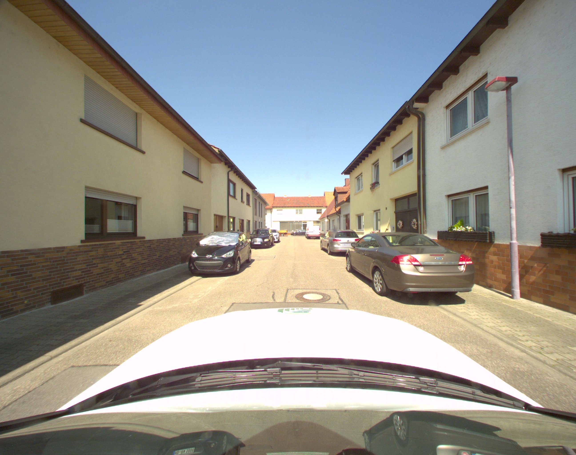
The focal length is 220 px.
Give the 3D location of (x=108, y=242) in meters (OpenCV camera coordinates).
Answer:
(-4.92, 0.44, 5.78)

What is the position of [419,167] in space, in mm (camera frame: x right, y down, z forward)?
(4801, -2187, 8133)

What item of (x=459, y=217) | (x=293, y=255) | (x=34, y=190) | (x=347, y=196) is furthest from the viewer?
(x=347, y=196)

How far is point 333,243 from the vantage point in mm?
11878

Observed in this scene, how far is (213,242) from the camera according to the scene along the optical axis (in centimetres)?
803

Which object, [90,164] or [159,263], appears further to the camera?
[159,263]

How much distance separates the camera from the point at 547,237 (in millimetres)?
3933

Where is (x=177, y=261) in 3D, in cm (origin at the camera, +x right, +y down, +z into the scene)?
(-482, 146, 910)

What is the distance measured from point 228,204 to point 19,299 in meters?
12.5

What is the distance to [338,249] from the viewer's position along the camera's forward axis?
11.7 m

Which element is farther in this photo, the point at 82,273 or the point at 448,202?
the point at 448,202

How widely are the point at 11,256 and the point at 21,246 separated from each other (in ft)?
0.68

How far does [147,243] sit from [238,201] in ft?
40.9

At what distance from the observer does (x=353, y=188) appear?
1722 cm

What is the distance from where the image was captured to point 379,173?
1203 cm

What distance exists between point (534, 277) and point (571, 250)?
0.85 metres

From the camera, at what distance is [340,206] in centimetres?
2121

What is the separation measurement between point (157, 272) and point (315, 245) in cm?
1349

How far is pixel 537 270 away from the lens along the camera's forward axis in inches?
167

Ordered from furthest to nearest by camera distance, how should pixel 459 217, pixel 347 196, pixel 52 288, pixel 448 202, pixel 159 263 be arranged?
pixel 347 196 > pixel 159 263 > pixel 448 202 > pixel 459 217 > pixel 52 288

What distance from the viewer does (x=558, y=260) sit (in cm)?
389

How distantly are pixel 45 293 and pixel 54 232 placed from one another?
120 centimetres
